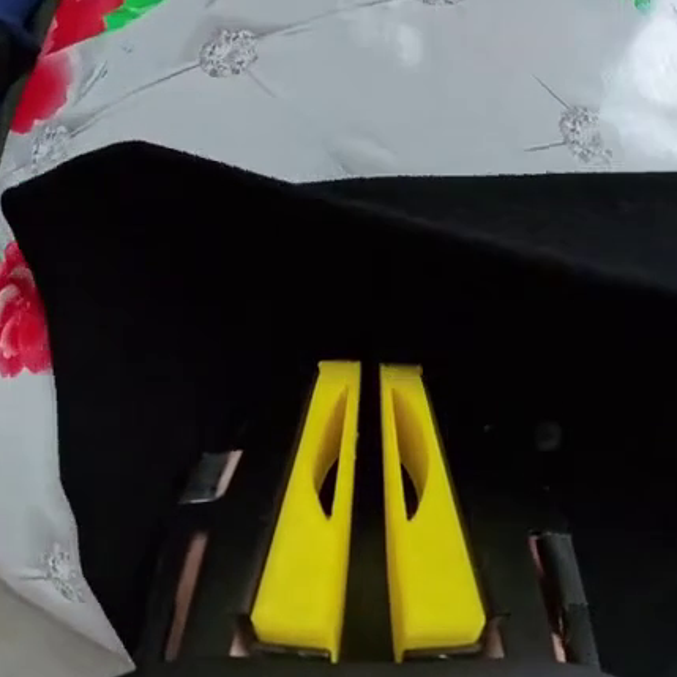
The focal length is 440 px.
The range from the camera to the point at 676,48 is 0.205 m.
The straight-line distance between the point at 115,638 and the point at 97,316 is 0.180 m.
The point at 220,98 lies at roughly 0.222 m from the camera.
